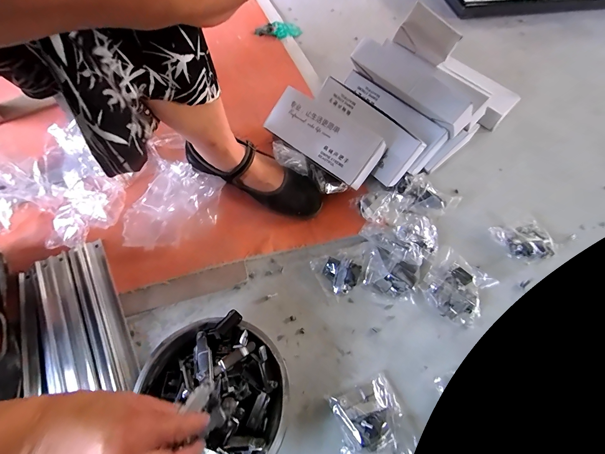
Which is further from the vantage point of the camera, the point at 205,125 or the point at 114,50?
the point at 205,125

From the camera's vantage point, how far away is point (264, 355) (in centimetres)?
36.4

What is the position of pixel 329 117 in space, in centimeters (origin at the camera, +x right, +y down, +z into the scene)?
(4.7, -18.9, 50.0)

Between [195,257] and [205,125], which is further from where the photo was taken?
[195,257]

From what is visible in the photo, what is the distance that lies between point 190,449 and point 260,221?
0.305 meters

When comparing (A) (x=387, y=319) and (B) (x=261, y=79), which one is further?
(B) (x=261, y=79)

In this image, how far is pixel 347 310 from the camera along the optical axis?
17.66 inches

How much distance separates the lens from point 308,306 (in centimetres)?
44.9

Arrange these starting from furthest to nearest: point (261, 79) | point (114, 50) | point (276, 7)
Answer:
point (276, 7) > point (261, 79) > point (114, 50)

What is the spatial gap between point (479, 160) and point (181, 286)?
2.131 feet

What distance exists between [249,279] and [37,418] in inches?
10.63

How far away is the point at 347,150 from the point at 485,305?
1.087ft

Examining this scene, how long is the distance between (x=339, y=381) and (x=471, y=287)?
0.815 feet

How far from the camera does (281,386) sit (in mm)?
350

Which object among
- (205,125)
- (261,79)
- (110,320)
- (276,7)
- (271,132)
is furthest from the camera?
(276,7)

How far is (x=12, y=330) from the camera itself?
1.296 ft

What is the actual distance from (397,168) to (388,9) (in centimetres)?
62.8

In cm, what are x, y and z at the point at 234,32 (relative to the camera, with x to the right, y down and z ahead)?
(-17.0, -48.9, 72.8)

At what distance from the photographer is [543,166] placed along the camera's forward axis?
612 millimetres

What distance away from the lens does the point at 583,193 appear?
1.902ft

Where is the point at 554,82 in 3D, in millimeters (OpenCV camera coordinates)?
(730, -417, 838)

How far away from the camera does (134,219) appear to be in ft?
1.493

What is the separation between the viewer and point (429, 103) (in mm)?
463
